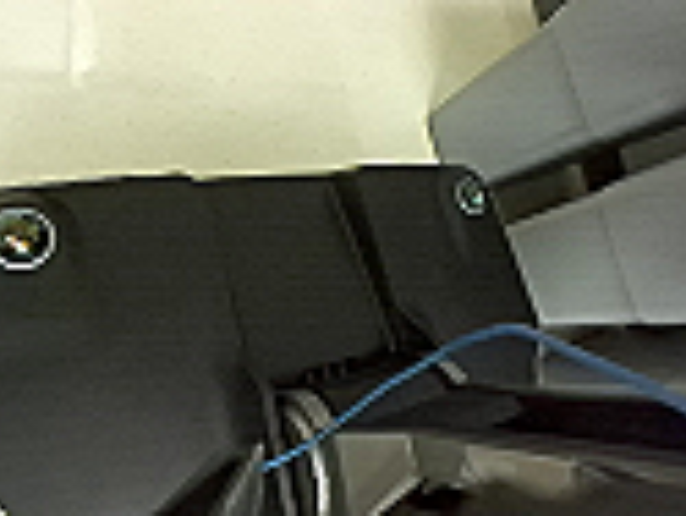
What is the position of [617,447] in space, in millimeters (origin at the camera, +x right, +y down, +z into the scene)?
(136, 94, 250)

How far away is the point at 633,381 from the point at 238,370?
34.6 centimetres

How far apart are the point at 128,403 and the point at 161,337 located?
62mm

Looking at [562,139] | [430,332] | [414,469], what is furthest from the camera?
[562,139]

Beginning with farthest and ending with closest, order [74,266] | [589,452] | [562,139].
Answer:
1. [562,139]
2. [74,266]
3. [589,452]

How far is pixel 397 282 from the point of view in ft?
1.940

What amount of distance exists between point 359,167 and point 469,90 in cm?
48.1

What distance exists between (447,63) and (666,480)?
3.646ft

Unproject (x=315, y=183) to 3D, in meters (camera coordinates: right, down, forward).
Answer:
(-0.035, -0.095, 0.639)

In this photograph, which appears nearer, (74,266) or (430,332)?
(74,266)

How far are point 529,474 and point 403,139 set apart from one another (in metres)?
0.876

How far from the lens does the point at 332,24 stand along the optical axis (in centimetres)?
101.6

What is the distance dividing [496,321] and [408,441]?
13.55 inches

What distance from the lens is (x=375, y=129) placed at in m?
1.020

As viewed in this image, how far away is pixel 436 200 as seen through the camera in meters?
0.672

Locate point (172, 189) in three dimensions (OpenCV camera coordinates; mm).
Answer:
(-171, -69, 497)

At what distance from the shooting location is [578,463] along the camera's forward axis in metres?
0.238

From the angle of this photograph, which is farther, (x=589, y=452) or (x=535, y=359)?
(x=535, y=359)

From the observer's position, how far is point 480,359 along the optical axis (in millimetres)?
613

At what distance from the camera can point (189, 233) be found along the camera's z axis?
490 mm

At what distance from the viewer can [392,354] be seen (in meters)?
0.578

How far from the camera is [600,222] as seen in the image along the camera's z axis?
0.761 metres

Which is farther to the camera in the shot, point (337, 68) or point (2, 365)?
point (337, 68)
